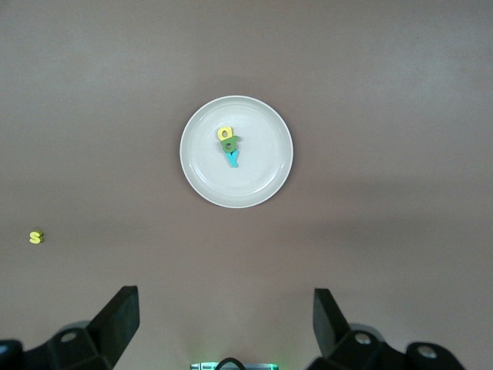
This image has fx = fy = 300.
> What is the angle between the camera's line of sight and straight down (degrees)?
13
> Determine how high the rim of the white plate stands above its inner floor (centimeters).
2.0
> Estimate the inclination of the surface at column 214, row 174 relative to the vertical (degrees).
87
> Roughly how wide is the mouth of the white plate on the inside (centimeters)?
18.0
